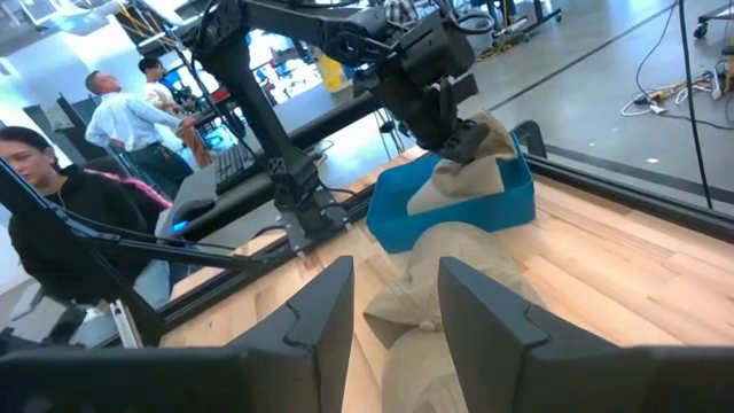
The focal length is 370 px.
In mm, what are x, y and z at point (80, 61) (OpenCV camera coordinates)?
(-3220, -1676, 4161)

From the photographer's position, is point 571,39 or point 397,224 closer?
point 397,224

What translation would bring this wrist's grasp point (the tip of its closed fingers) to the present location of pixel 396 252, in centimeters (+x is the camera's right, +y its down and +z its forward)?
(4.0, 5.3, 49.5)

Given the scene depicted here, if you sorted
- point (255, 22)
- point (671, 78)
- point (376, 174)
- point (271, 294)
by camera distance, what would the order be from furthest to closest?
point (671, 78), point (376, 174), point (271, 294), point (255, 22)

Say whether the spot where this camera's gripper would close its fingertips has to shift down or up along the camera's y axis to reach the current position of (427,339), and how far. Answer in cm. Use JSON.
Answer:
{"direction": "down", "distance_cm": 11.7}

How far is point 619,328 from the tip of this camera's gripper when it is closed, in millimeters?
352

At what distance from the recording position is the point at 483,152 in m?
0.519

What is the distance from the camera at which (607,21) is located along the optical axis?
3840mm

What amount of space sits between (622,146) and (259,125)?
2.154 metres

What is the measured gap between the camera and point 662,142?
75.53 inches

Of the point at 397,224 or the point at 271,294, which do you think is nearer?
the point at 397,224

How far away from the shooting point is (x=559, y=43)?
3942 millimetres

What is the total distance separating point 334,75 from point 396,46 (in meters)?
0.731

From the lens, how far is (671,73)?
2444 millimetres

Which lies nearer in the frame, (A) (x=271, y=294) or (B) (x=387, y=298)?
(B) (x=387, y=298)

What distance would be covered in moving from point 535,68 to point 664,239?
373.5cm

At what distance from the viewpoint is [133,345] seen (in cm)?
62.0

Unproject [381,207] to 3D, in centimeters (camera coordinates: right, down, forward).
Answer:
(3.0, -0.4, 68.8)

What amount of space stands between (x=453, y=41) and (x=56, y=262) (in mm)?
685

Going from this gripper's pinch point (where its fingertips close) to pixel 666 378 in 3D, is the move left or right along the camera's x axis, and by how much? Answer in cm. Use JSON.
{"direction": "right", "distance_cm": 2.0}

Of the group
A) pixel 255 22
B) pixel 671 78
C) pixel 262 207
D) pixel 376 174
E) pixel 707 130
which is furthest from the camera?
pixel 671 78

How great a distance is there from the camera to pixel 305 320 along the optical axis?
6.6cm

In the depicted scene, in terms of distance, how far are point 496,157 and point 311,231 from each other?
373 millimetres

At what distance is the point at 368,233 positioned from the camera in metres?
0.690

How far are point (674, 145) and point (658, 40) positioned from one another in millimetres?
1686

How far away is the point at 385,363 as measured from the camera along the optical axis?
0.435 meters

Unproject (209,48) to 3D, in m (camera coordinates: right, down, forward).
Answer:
(-0.233, -0.240, 0.551)
